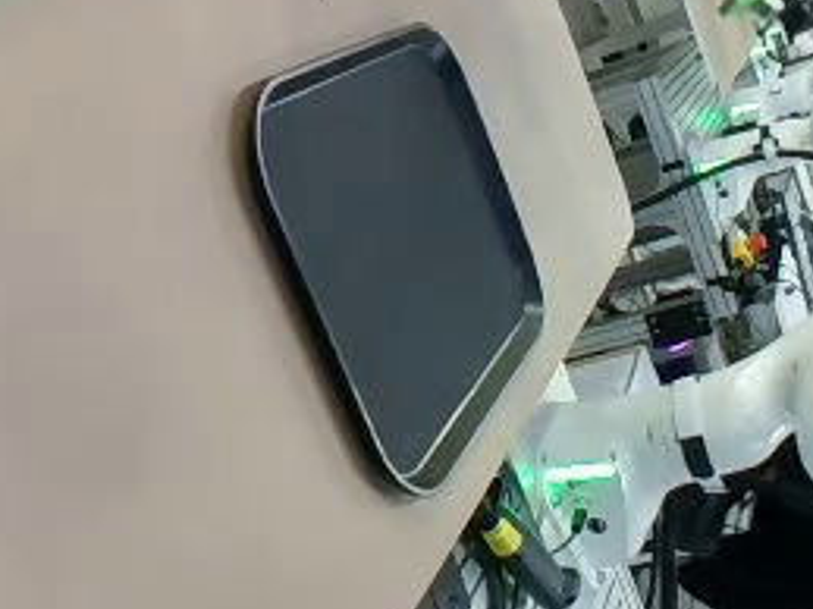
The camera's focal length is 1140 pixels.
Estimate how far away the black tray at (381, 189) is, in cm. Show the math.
Physical size ≈ 27.2 cm
Edge pixels: (330, 60), (476, 424)
Size in the image = √((476 − 330)² + (424 − 60)²) = 392 px
Depth = focal length × physical size / size in the image = 1140 × 27.2 / 392 = 79.1 cm
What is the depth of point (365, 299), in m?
0.700
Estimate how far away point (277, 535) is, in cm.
54.8
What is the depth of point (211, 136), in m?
0.588
